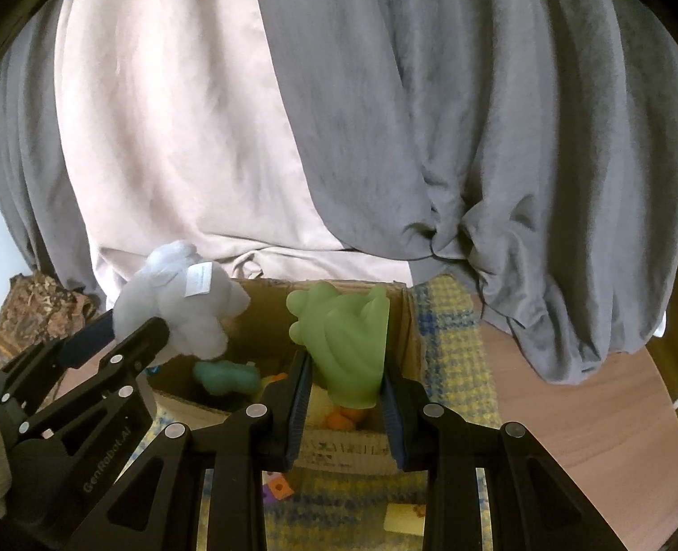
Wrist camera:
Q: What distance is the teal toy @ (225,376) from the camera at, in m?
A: 0.248 m
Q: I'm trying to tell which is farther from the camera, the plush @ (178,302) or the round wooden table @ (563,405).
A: the round wooden table
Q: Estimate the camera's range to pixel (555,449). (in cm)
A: 21.5 cm
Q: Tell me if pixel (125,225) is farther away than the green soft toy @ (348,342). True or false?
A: true
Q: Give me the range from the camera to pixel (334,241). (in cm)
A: 48.7 cm
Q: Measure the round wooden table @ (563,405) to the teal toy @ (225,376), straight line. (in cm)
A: 44.2 cm
